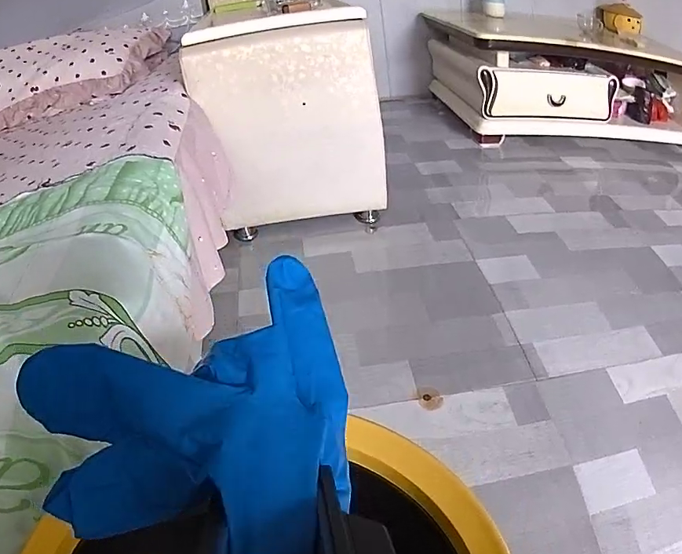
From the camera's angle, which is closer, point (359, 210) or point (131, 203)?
point (131, 203)

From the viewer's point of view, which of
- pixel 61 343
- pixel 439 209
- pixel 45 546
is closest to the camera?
pixel 45 546

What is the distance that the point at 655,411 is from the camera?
31.77 inches

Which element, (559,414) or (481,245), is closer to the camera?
(559,414)

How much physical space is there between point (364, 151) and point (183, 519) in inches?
48.00

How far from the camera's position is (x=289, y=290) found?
16.0 centimetres

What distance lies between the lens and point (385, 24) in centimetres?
210.0

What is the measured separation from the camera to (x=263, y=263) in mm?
1275

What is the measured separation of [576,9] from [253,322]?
7.796 feet

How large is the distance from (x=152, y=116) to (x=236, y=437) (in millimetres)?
965

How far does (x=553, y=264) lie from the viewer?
1.20 metres

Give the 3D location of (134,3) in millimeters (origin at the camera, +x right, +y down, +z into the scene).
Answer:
(-747, -1121, 1559)

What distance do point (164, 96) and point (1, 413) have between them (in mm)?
928

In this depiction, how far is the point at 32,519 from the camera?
10.09 inches

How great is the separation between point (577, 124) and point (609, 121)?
202 mm

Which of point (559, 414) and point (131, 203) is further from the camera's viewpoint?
point (559, 414)

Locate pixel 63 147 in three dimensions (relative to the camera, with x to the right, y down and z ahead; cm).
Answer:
(-61.9, -32.6, 95.3)

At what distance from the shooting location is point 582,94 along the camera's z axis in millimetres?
1686

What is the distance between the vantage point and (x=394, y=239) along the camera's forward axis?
4.324 feet

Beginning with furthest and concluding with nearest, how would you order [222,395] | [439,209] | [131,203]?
[439,209], [131,203], [222,395]

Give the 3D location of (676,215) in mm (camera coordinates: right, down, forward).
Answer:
(1199, -273, 1411)

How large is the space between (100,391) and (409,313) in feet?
3.25

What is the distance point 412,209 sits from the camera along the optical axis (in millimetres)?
1444
